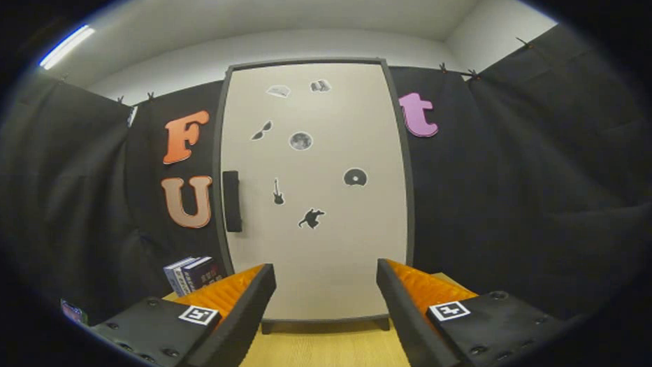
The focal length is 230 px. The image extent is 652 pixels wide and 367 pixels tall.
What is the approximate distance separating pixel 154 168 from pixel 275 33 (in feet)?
5.475

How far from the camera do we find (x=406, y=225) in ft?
1.500

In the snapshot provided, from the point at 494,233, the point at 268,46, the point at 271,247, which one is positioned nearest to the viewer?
the point at 271,247

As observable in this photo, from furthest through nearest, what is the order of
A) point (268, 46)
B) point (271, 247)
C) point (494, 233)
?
1. point (268, 46)
2. point (494, 233)
3. point (271, 247)

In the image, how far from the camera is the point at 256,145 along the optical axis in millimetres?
468

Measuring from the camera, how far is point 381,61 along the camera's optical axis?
0.505 metres

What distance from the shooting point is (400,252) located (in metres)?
0.455

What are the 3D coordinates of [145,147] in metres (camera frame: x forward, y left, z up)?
(1.069, 1.113, 0.260)

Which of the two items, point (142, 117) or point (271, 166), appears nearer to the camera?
point (271, 166)

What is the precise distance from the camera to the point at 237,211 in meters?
0.429

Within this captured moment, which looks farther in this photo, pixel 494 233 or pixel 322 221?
pixel 494 233

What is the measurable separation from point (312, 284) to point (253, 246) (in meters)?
0.161

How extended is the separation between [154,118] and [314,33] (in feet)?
5.194

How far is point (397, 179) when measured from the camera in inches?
18.27

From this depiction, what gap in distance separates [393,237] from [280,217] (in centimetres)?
24.2

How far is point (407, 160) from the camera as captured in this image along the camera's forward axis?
0.465 metres

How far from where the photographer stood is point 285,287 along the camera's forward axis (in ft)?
1.496

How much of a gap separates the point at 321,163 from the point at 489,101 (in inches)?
43.77

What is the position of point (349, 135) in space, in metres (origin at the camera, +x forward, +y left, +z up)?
(0.473, -0.050, 0.116)

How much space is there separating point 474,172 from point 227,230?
1.106 metres

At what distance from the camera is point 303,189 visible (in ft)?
1.516

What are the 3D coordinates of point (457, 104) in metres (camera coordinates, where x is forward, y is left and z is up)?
(1.015, -0.705, 0.490)

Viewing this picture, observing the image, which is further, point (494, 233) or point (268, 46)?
point (268, 46)
